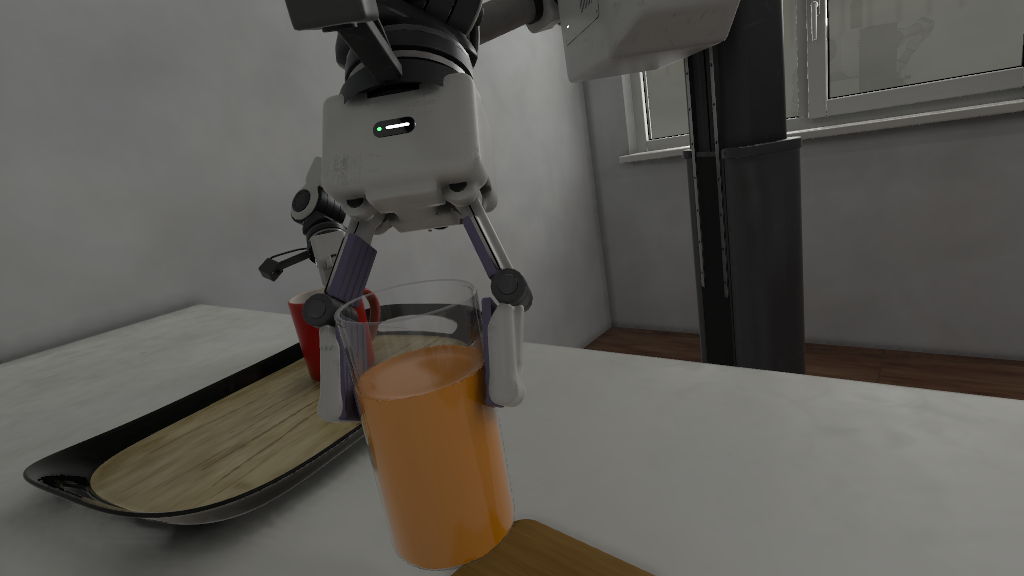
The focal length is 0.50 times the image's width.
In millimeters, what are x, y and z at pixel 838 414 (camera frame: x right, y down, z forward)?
(236, 92, 380)

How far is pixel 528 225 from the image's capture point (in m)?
2.21

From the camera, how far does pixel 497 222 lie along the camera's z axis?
6.714ft

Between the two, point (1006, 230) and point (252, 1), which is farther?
point (1006, 230)

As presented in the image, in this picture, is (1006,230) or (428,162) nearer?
(428,162)

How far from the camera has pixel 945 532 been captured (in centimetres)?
26.6

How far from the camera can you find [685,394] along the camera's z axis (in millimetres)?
444

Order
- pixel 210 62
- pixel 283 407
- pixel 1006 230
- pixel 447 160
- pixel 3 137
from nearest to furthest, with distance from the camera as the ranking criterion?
pixel 447 160, pixel 283 407, pixel 3 137, pixel 210 62, pixel 1006 230

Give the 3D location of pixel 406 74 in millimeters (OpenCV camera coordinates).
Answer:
(-45, -92, 226)

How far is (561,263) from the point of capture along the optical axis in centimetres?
241.1

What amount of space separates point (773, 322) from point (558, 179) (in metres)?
1.61

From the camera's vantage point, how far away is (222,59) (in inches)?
48.86

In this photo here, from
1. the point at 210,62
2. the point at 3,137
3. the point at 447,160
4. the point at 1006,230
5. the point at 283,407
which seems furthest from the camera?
the point at 1006,230

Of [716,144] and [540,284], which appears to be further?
[540,284]

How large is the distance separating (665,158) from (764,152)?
164.5cm

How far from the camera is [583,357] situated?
55.4cm

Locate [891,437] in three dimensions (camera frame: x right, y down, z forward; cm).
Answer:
(25.0, 9.8, 34.5)

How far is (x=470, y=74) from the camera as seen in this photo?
257 mm

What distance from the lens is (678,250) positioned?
246.5 cm

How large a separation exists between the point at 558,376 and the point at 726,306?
542mm

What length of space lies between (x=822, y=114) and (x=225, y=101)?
204.4 cm

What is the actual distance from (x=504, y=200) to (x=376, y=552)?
6.004 ft

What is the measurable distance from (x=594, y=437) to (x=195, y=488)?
31.9cm
